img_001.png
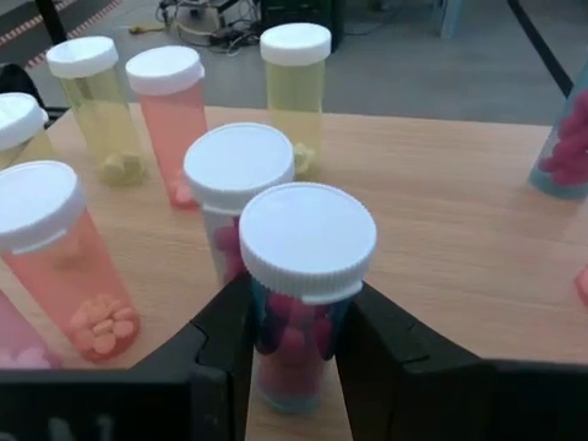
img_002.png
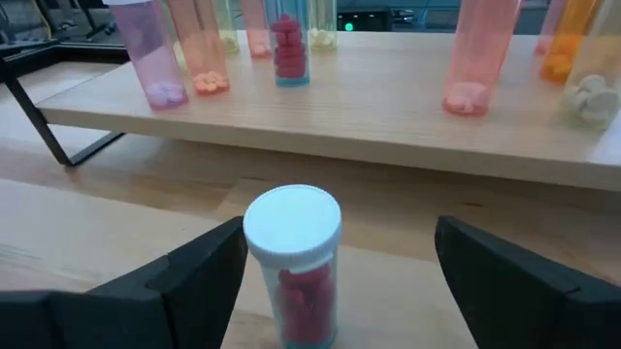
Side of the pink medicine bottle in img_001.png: left.
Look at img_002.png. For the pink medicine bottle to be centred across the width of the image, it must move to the left.
